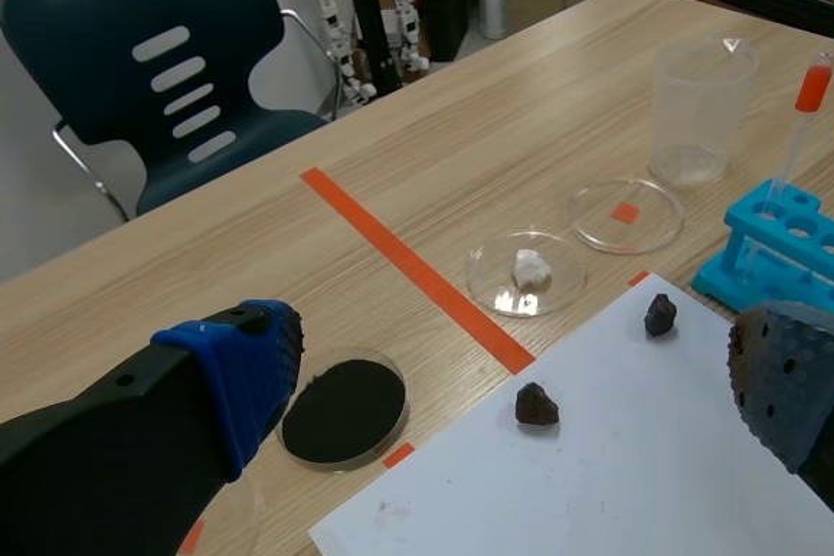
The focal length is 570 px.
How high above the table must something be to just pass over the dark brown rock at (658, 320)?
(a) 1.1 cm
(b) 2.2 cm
b
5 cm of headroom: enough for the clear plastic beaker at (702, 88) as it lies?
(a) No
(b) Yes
a
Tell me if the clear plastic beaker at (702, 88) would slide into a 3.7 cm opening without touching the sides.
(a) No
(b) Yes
a
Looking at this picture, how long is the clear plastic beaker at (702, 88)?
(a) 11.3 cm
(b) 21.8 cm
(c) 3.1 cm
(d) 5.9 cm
a
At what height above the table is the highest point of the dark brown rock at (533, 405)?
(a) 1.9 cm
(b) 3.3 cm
a
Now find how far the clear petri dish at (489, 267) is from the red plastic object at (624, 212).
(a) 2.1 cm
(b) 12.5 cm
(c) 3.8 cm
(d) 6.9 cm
b
